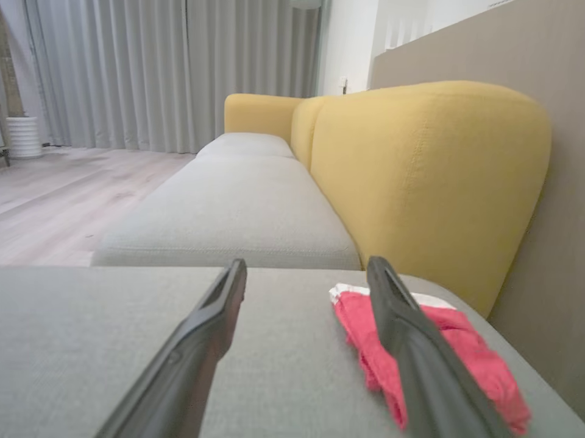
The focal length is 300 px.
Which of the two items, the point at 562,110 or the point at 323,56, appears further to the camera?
the point at 323,56

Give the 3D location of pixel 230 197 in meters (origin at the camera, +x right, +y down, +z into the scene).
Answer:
(-0.166, -0.057, 0.824)

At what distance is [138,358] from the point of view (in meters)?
0.264

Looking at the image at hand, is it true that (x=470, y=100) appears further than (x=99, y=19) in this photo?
No

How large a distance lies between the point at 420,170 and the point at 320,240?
0.243 meters

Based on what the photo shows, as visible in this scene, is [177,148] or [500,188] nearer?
[500,188]

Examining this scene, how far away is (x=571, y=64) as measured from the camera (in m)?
0.534

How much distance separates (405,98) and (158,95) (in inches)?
136.90

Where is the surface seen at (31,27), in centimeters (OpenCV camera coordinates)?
(-265.2, -195.4, 314.3)

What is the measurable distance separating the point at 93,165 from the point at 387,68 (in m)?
2.591

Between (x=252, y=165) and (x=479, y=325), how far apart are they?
1051 mm

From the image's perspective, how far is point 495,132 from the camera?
0.523m

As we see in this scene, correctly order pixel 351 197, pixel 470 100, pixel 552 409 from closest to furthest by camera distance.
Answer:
pixel 552 409 → pixel 470 100 → pixel 351 197

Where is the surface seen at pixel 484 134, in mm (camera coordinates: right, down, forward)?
(336, -149, 523)

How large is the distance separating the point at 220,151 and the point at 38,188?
1.371m

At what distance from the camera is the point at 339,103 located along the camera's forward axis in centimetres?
118.0

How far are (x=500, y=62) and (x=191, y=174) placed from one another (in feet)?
3.068

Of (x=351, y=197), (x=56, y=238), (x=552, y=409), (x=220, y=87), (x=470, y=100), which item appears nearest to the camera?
(x=552, y=409)

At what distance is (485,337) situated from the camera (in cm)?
35.2

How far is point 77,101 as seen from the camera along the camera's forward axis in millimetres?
3422

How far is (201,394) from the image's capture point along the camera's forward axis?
6.8 cm

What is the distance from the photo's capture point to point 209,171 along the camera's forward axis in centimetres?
110.7

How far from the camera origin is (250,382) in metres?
0.250
